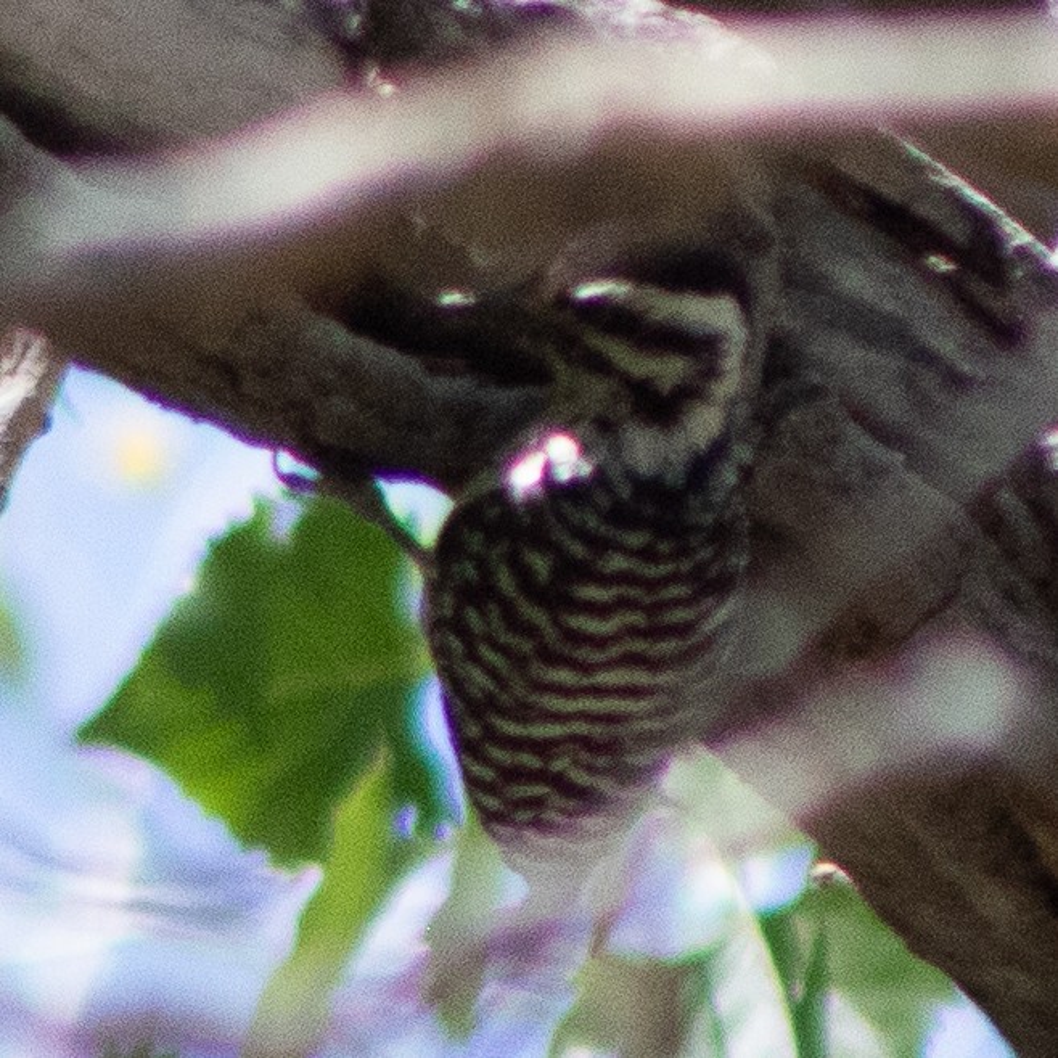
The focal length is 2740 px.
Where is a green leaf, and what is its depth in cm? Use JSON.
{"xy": [283, 680], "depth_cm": 57.3}
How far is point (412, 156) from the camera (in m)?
0.362
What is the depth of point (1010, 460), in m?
0.529
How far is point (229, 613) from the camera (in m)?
0.576
